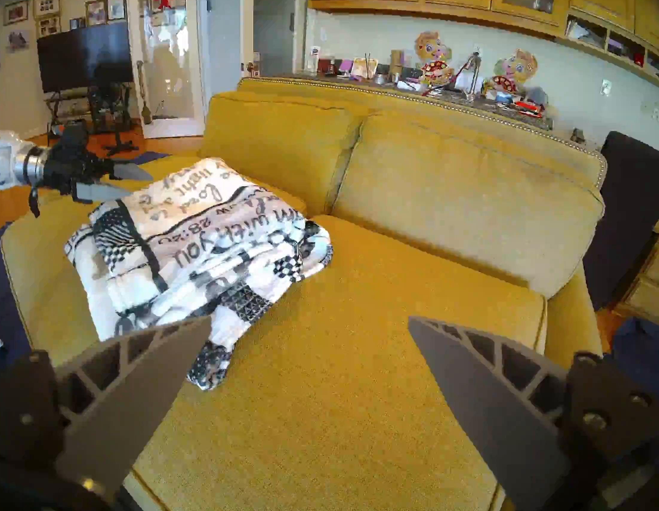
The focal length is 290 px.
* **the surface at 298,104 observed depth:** 34.5 in
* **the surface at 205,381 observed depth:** 12.9 in
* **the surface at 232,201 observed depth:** 19.3 in
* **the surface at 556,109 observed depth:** 66.3 in
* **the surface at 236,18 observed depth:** 101.6 in
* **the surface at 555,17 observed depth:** 48.0 in
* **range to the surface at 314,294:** 19.3 in
